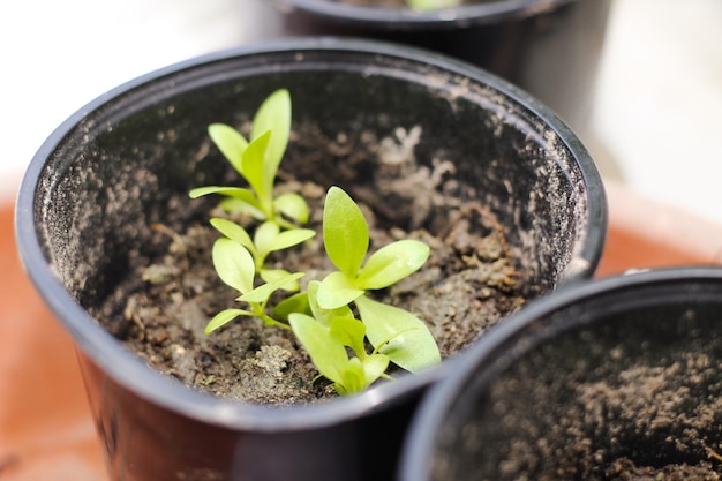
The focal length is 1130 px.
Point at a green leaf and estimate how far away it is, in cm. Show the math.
Position in the image: (277, 127)
Edges: (269, 188), (276, 90)
Span in pixels = √((276 − 269)² + (188 − 90)²) = 98 px
Physical span ≈ 2.2 cm
Depth = focal length × physical span ÷ span in pixels = 1130 × 2.2 ÷ 98 = 25.4 cm
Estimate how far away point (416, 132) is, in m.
0.27
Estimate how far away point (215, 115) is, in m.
0.26
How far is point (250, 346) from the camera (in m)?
0.24
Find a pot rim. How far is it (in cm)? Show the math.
Position in the image: (237, 411)
Edges: (57, 314), (587, 152)
Span in pixels = √((587 − 57)² + (314 − 152)²) = 554 px
Physical span ≈ 9.3 cm
Depth = focal length × physical span ÷ span in pixels = 1130 × 9.3 ÷ 554 = 19.0 cm
